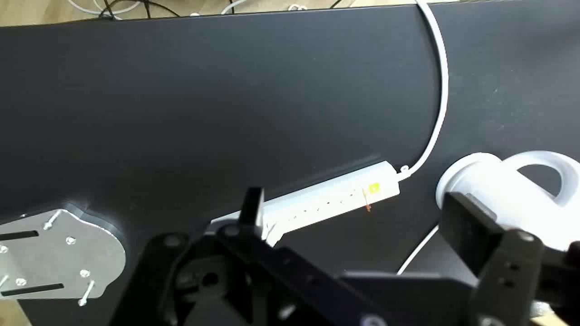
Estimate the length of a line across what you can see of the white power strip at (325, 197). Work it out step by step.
True span ≈ 6.2 cm
Opposite edges: (320, 182), (333, 216)
Span in the image = √((333 − 320)² + (216 − 182)²) = 36 px
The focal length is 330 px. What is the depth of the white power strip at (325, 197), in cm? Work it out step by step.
Depth = focal length × true span ÷ span in the image = 330 × 6.2 ÷ 36 = 56.8 cm
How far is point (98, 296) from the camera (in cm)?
60.0
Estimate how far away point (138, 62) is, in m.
0.45
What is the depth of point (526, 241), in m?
0.11
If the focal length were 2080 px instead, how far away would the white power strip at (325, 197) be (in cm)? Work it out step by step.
Depth = focal length × true span ÷ span in the image = 2080 × 6.2 ÷ 36 = 358.2 cm
